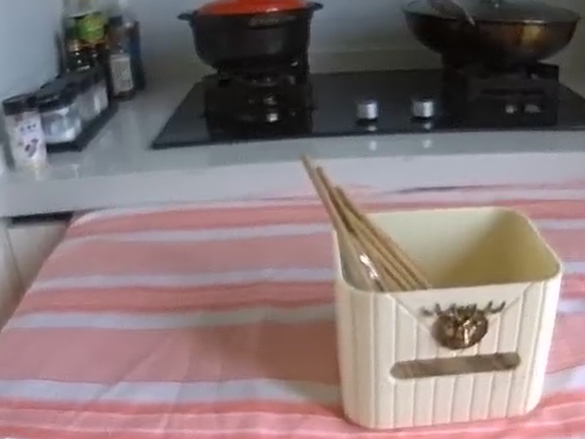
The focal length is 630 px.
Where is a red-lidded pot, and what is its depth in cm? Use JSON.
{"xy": [254, 26], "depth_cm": 97.8}
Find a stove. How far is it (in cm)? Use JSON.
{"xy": [260, 105], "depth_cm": 103.8}
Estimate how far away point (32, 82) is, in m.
1.034
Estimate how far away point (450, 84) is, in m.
1.124
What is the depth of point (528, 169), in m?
0.843
